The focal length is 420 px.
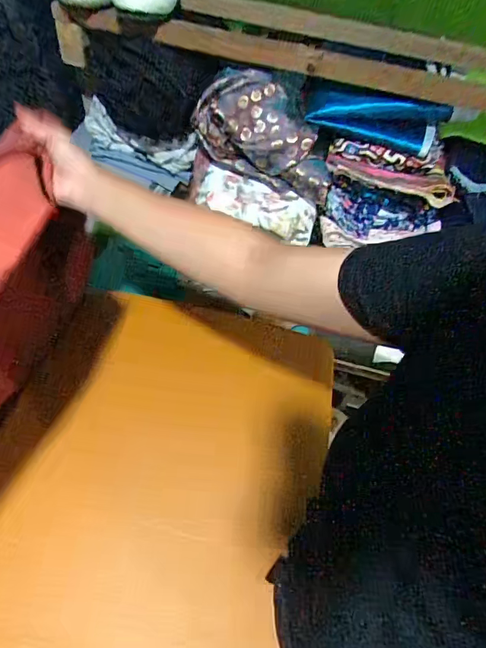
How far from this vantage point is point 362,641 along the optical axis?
1.483 ft

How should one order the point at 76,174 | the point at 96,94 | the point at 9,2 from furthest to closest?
the point at 96,94 > the point at 9,2 > the point at 76,174

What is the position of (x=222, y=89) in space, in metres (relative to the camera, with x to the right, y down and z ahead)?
(-0.029, -0.341, 0.608)

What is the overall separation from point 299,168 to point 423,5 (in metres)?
0.32

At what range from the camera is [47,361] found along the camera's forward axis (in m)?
0.74

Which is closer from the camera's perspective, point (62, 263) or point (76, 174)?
point (76, 174)

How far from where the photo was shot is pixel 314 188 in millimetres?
661

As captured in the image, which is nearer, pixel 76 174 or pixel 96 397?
pixel 76 174

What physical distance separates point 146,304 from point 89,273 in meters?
0.12

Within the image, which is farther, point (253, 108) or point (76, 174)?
point (253, 108)

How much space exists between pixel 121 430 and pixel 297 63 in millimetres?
655

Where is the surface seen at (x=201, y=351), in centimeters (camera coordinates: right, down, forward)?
(-7.8, 5.1, 79.5)

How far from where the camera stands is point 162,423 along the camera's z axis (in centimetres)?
78.8

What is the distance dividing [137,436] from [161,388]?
9.4 centimetres

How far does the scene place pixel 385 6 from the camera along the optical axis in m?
0.63

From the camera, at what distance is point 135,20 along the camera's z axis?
55.1cm

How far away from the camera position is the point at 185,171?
29.48 inches

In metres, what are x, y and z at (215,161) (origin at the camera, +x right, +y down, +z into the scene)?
(-0.044, -0.259, 0.668)

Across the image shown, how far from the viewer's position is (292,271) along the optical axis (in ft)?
1.21

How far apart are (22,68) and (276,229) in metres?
0.49

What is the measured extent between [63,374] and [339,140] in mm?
606

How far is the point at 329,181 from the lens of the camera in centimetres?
65.7

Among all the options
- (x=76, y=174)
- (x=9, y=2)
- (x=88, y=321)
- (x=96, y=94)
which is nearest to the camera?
(x=76, y=174)
